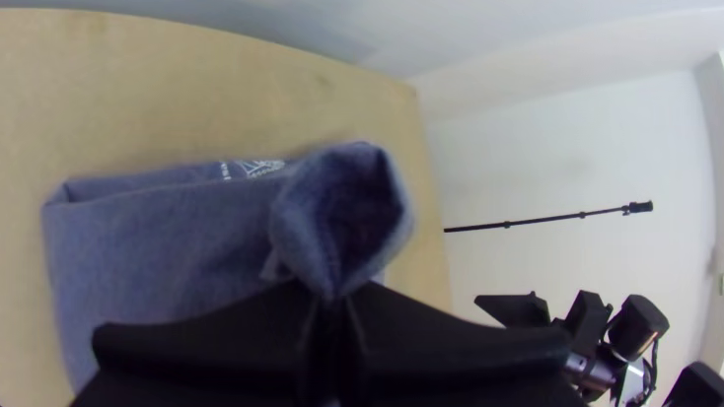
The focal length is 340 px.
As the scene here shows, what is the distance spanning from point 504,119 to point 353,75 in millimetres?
1460

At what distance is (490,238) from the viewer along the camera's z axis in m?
1.85

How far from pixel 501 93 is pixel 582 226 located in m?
0.86

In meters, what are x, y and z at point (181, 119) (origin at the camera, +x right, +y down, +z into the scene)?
(-0.157, -0.073, 0.261)

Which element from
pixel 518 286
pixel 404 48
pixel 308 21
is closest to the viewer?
pixel 308 21

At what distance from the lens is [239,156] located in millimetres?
312

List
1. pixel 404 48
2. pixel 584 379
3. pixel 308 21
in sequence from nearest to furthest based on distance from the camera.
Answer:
pixel 584 379
pixel 308 21
pixel 404 48

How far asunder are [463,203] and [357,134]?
5.101ft

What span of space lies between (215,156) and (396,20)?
0.48 metres

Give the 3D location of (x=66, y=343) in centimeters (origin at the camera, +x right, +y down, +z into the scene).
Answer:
(-20.2, 10.3, 15.5)

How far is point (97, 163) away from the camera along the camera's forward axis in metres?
0.20

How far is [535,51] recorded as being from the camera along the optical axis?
86.2 cm

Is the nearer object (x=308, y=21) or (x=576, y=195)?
(x=308, y=21)

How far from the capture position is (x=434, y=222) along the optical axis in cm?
66.7

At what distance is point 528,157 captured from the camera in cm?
167.2

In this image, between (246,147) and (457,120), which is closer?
(246,147)

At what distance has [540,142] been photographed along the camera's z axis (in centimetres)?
162.2

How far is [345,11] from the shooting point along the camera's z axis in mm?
527

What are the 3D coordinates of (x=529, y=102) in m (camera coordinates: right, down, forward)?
(0.905, -0.522, 1.610)

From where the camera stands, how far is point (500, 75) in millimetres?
1090

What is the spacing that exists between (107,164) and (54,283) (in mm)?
100

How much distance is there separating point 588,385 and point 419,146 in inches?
20.24

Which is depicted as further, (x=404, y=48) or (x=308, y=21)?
(x=404, y=48)
